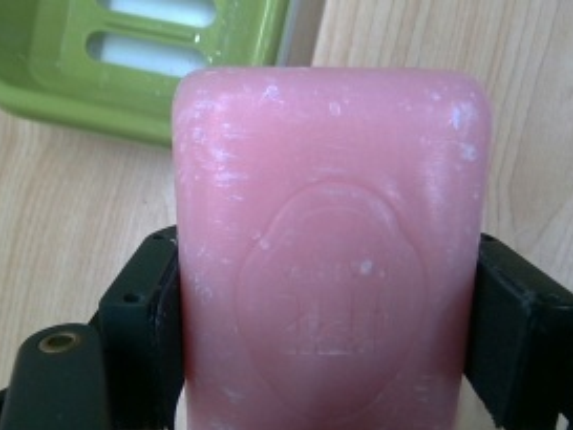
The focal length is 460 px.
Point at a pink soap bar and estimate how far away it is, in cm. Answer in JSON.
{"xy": [330, 158], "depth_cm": 7.3}
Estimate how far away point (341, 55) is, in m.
0.159
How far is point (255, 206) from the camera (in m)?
0.075
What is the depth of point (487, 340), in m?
0.079
